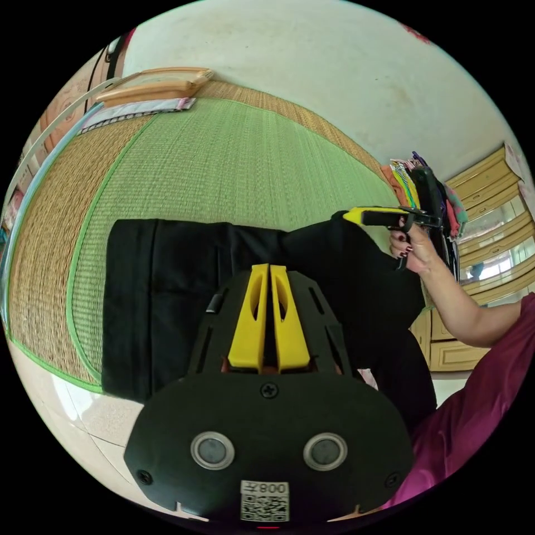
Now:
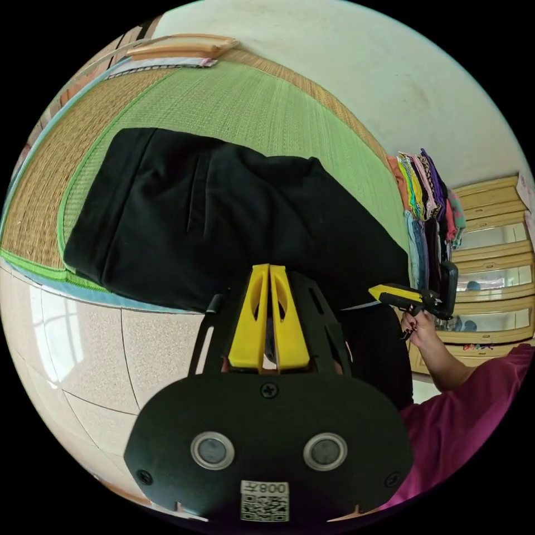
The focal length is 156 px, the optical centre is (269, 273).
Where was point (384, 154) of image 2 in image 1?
[377, 166]
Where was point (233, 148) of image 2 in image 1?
[237, 229]
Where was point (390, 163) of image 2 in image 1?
[385, 173]
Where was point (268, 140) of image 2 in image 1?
[269, 196]
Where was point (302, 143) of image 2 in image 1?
[304, 186]
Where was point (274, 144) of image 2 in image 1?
[276, 200]
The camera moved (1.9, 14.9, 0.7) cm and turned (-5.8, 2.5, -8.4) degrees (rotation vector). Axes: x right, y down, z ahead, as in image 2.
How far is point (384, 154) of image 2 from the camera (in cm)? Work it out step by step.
Match in image 1: (377, 166)
Lens distortion: too large to triangulate
Depth ≈ 98.0 cm
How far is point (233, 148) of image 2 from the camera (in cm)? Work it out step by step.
Match in image 1: (237, 229)
Lens distortion: too large to triangulate
Depth ≈ 27.1 cm
